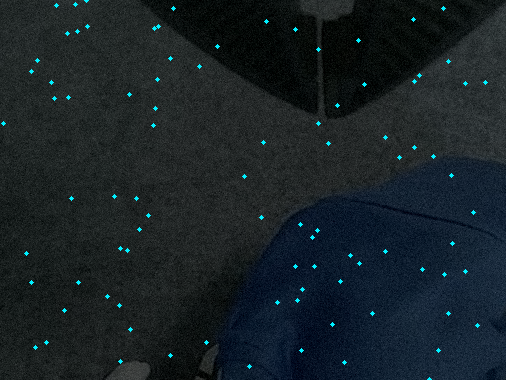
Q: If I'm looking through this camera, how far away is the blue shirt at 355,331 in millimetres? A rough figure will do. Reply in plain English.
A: Approximately 151 millimeters.
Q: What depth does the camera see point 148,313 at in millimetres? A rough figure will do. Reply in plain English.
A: It's 219 millimeters away.
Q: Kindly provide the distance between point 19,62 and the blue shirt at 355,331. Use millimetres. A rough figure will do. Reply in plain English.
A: approx 142 millimeters
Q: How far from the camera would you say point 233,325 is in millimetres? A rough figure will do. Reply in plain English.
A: Approximately 165 millimeters.
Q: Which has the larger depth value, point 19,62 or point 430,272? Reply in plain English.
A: Point 19,62 is farther.
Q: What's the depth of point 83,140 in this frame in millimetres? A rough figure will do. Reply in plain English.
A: Point 83,140 sits about 218 millimeters away.
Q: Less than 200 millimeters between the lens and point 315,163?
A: no
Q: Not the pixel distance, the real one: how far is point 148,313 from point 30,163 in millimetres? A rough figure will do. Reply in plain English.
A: About 64 millimeters.
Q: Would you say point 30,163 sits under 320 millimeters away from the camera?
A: yes
